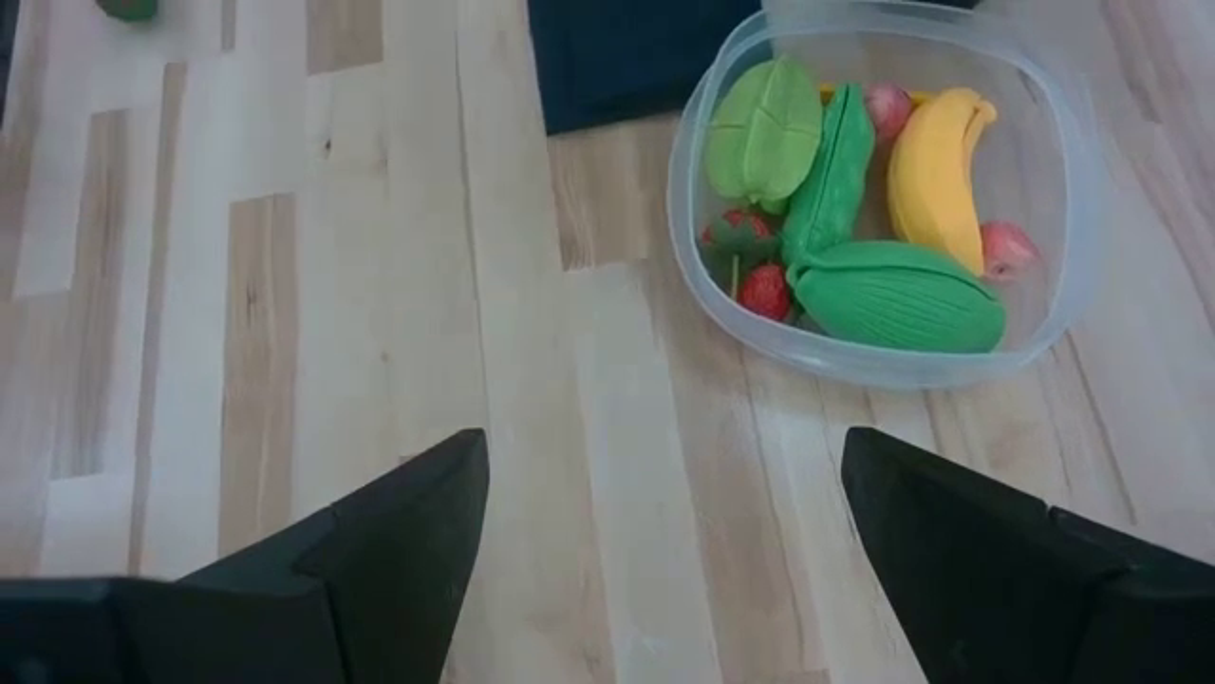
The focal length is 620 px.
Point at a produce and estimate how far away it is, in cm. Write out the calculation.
Location: (766, 126)
Edge pixels: (740, 199), (792, 60)
Size in the image = √((792 − 740)² + (199 − 60)²) = 148 px
Physical size ≈ 7.1 cm
Depth = focal length × physical size ÷ size in the image = 620 × 7.1 ÷ 148 = 29.7 cm
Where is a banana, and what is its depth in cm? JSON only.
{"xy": [934, 215], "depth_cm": 26.8}
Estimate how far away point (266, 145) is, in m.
0.344
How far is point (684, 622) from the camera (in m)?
0.265
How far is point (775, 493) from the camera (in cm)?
27.6
